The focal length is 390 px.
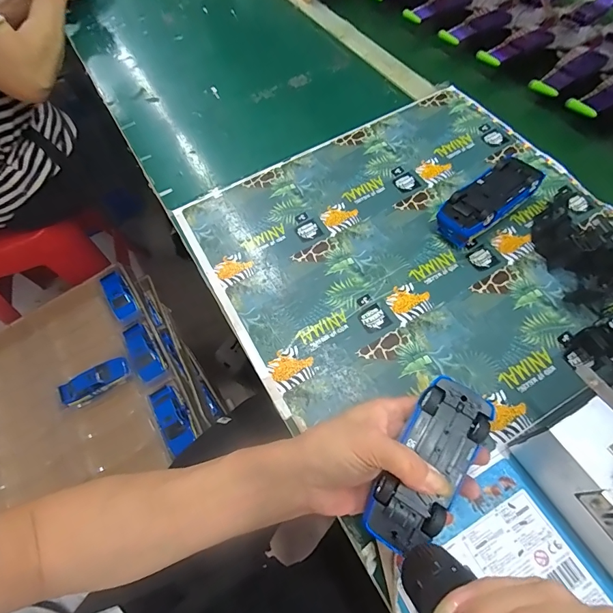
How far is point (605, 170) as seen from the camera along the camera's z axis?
0.542m

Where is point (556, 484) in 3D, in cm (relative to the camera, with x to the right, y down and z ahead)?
(20.5, 14.6, 31.9)

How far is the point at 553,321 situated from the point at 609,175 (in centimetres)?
29.7

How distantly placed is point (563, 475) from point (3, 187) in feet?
3.230

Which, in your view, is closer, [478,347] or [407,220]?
[478,347]

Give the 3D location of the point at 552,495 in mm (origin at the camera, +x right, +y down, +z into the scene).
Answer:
(202, 156, 319)

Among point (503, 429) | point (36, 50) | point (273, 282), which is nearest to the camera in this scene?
point (503, 429)

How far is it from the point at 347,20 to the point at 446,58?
0.206 meters

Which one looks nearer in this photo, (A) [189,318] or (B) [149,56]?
(B) [149,56]

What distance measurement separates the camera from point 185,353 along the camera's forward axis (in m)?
0.835

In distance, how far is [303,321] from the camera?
417 millimetres

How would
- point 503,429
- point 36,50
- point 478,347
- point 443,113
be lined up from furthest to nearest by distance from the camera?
point 36,50
point 443,113
point 478,347
point 503,429

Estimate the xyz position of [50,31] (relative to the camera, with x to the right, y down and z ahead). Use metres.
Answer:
(-0.446, -0.479, 0.677)

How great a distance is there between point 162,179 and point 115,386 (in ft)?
1.432

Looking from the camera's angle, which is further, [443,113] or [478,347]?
[443,113]

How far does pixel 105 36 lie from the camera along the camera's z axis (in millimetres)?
753

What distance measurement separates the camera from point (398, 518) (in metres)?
0.279

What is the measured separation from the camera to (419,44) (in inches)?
27.10

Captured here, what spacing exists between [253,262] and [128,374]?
0.462m

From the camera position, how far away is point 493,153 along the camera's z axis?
51.8 cm

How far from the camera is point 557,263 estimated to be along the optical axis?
0.417 metres

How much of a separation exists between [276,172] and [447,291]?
0.277m

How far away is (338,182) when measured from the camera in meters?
0.511
